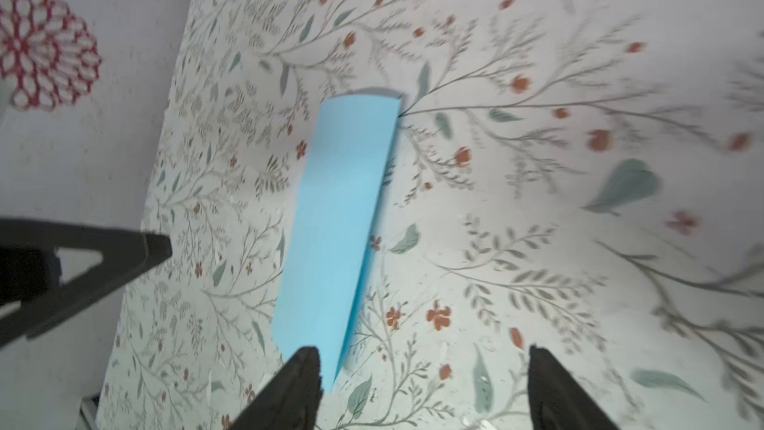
What's the sideways correction so the jaws line up with the paper seen at (337, 227)? Answer in a sentence. The lateral offset of the paper seen at (337, 227) from the gripper fingertips is 0.066 m to the left.
